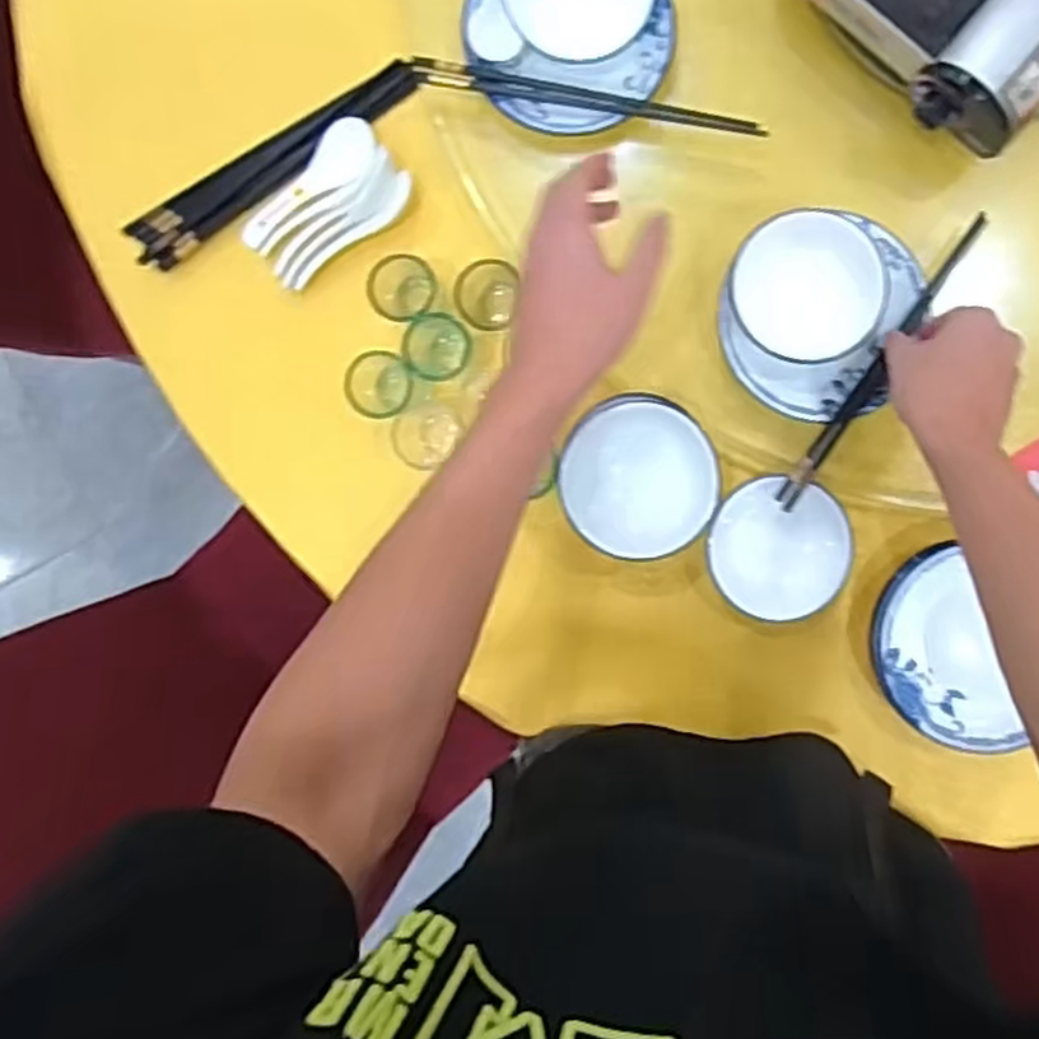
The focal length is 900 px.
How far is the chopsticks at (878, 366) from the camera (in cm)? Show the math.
Edge pixels: (987, 221), (783, 509)
Real span ≈ 27.1 cm
Apparent span = √((987 - 783)² + (509 - 221)²) = 353 px
Distance = focal length · real span / apparent span = 900 · 27.1 / 353 = 69.1 cm
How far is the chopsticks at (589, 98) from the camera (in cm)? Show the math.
Edge pixels: (413, 68), (765, 138)
Real span ≈ 27.8 cm
Apparent span = √((765 - 413)² + (138 - 68)²) = 359 px
Distance = focal length · real span / apparent span = 900 · 27.8 / 359 = 69.7 cm
